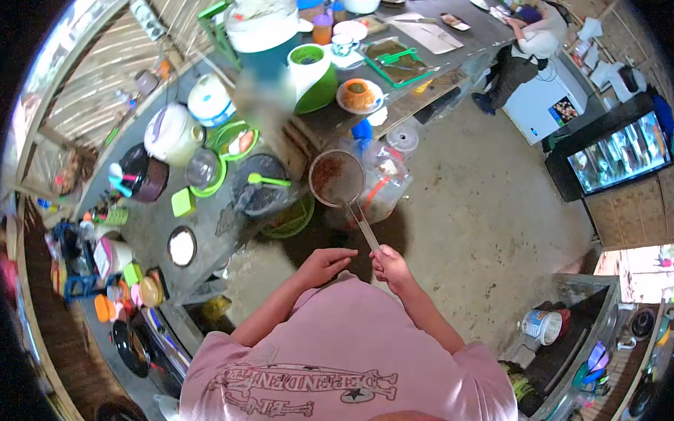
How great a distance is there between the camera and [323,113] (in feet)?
2.347

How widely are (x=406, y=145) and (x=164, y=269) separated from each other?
1.606 meters

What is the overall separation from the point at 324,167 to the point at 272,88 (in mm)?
432

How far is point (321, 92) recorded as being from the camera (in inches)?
25.18

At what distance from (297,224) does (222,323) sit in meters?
0.958

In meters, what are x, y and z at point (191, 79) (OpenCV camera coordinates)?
(-0.730, -0.661, 0.825)

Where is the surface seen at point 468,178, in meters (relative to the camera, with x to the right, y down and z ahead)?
(1.103, -0.287, 1.695)

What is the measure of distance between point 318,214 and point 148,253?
1120mm

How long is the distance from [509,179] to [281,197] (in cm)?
207.4

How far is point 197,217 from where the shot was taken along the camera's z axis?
93.0cm

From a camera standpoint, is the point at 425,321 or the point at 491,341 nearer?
the point at 425,321

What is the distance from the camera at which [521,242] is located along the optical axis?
1.621 meters

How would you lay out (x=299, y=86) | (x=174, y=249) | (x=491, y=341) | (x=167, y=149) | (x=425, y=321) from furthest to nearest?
1. (x=491, y=341)
2. (x=174, y=249)
3. (x=167, y=149)
4. (x=299, y=86)
5. (x=425, y=321)

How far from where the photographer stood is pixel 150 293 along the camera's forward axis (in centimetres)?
77.9

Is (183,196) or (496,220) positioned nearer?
(183,196)

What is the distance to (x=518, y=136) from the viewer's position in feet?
5.826

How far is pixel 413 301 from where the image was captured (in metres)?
0.485

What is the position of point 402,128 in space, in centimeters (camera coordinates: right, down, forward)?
(46.1, -58.5, 150.8)

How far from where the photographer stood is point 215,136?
93.6 cm

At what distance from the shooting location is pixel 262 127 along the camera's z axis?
979 millimetres

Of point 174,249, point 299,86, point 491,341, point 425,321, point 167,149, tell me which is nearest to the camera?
point 425,321

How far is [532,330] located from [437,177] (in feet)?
5.590
